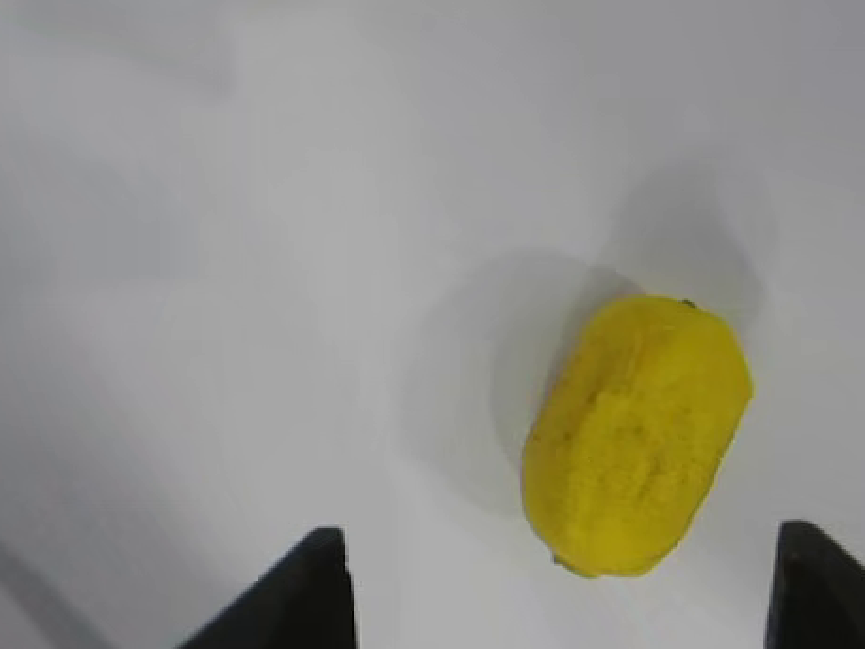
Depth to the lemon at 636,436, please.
21.3 centimeters
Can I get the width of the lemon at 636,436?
4.7 centimeters
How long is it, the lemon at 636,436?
7.1 centimeters
